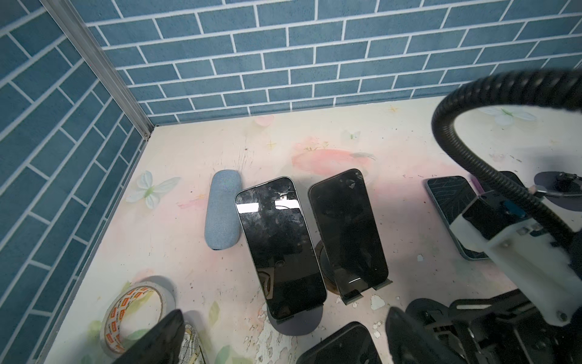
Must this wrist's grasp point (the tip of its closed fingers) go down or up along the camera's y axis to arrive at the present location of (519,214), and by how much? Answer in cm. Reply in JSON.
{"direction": "up", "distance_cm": 4.1}

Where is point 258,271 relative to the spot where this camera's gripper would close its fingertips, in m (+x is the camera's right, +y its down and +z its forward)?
(-0.028, 0.026, 0.139)

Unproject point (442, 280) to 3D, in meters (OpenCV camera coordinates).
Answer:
(0.237, 0.112, 0.302)

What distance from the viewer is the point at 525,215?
0.147 metres

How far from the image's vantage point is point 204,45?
0.472 meters

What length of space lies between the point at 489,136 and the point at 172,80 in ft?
2.508

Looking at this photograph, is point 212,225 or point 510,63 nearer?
point 212,225

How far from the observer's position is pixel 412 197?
38.4 centimetres

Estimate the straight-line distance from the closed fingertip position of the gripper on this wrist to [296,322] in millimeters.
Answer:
226

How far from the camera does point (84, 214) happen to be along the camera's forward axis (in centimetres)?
43.1

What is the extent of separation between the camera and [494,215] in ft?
0.525

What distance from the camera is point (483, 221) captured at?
167 millimetres

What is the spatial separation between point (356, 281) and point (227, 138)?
0.433 metres

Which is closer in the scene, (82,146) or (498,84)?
(498,84)

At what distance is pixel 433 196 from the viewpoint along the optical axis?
371 mm

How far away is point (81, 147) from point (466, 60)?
0.913 metres

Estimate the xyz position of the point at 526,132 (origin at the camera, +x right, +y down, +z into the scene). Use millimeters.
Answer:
(532, -137, 447)

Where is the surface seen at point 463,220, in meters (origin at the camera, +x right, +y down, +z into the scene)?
(0.158, 0.017, 0.178)

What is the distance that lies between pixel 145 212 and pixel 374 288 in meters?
0.443

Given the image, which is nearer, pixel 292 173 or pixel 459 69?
pixel 292 173

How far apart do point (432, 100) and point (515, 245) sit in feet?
1.696

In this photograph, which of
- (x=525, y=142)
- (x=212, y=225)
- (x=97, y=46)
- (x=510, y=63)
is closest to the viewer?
(x=212, y=225)

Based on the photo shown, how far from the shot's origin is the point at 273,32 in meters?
0.454

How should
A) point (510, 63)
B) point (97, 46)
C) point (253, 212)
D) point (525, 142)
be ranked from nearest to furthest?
point (253, 212) → point (525, 142) → point (97, 46) → point (510, 63)

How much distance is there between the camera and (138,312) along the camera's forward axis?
31.9 centimetres

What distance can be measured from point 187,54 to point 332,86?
1.210 feet

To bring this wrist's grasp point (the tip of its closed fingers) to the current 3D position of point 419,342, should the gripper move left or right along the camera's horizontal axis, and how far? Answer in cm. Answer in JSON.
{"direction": "right", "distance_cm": 4.8}
